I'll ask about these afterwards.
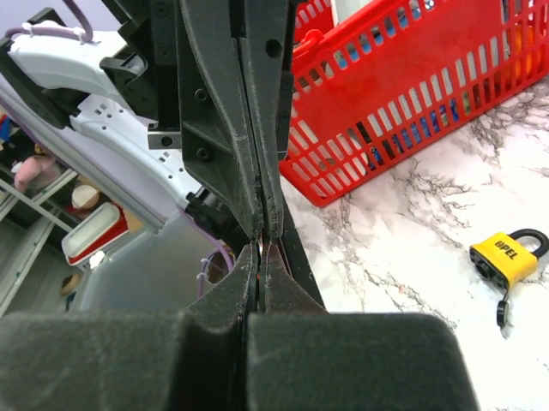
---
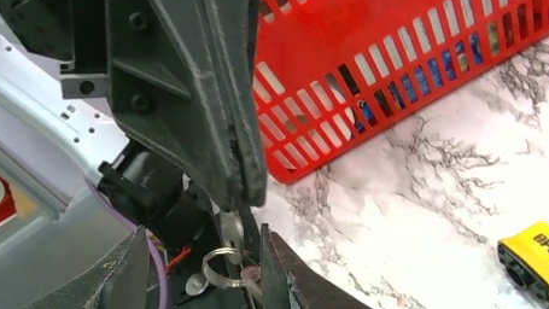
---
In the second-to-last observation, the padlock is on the right.
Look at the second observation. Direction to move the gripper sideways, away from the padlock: left.
